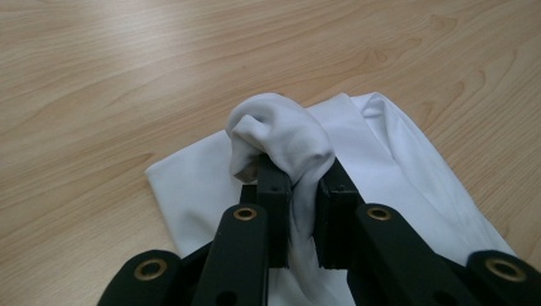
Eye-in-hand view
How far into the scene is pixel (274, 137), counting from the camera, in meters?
It's about 0.090 meters away.

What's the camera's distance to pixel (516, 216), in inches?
Close to 7.0 inches.

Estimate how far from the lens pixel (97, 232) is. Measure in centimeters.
Its depth is about 13.8 centimeters.

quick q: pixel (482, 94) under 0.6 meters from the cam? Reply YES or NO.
YES

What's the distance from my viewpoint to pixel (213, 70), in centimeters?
Approximately 20.4 centimeters.

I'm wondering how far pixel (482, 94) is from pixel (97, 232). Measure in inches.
roughly 11.8 inches

